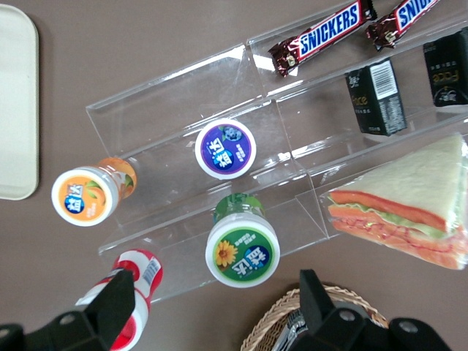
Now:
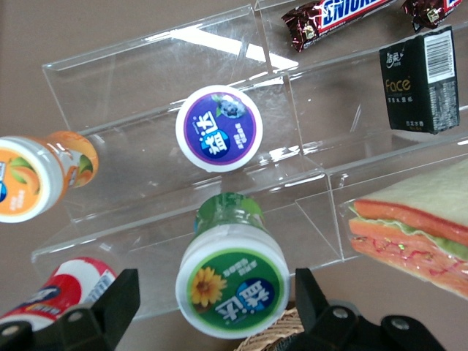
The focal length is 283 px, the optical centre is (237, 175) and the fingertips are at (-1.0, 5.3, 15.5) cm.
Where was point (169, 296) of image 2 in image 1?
[198, 274]
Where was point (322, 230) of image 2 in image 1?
[313, 217]
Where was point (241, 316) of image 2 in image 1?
[249, 271]
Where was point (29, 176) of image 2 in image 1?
[98, 193]
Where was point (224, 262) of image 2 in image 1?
[235, 236]
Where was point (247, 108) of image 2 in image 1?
[243, 133]
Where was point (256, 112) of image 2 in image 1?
[249, 134]
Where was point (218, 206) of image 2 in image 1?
[229, 203]
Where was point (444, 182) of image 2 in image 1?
[390, 172]
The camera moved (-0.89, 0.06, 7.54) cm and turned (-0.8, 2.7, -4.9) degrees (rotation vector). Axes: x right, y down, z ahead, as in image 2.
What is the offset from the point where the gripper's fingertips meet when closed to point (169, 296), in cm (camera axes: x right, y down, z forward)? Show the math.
In image 1: (198, 274)
Lens distortion: small
Without the rotation = (198, 274) rotated by (0.8, -2.7, 4.9) degrees = (176, 266)
Parallax in y = 266 - 296 = -30 px
Pixels from centre = 266 - 175 = 91 px
Depth = (focal length × move down - pixels from centre × move ahead) / parallax = (283 × 0.06 - 91 × 7.54) / (-30) = (16.98 - 686.14) / (-30) = -669.16 / (-30) = 22.3 cm
Right of the camera = (x - centre x) × depth / focal length = (169 - 237) × 22.3 / 283 = -5.4 cm
Down from the camera = (y - centre y) × depth / focal length = (296 - 175) × 22.3 / 283 = 9.5 cm
Offset = (right, down, depth) - fingertips = (-5.4, 9.5, 22.3) - (-1.0, 5.3, 15.5) = (-4.4, 4.2, 6.8) cm
If I closed now, would that point be between the fingertips? no
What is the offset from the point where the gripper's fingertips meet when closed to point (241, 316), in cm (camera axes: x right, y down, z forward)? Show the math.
In image 1: (249, 271)
Lens distortion: small
Without the rotation = (249, 271) rotated by (0.8, -2.7, 4.9) degrees = (228, 267)
Parallax in y = 267 - 316 = -49 px
Pixels from centre = 267 - 175 = 92 px
Depth = (focal length × move down - pixels from centre × move ahead) / parallax = (283 × 0.06 - 92 × 7.54) / (-49) = (16.98 - 693.68) / (-49) = -676.7 / (-49) = 13.8 cm
Right of the camera = (x - centre x) × depth / focal length = (241 - 237) × 13.8 / 283 = 0.2 cm
Down from the camera = (y - centre y) × depth / focal length = (316 - 175) × 13.8 / 283 = 6.9 cm
Offset = (right, down, depth) - fingertips = (0.2, 6.9, 13.8) - (-1.0, 5.3, 15.5) = (1.2, 1.6, -1.7) cm
If I closed now, would that point be between the fingertips? maybe
